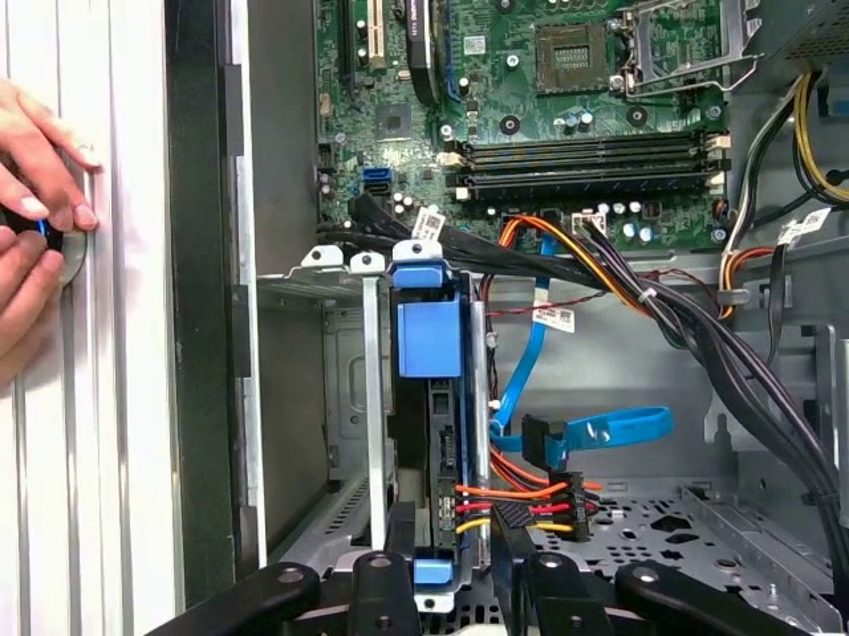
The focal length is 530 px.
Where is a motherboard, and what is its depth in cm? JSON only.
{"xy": [479, 111], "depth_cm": 32.3}
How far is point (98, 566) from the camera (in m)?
0.369
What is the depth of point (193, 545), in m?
0.176
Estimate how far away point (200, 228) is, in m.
0.176
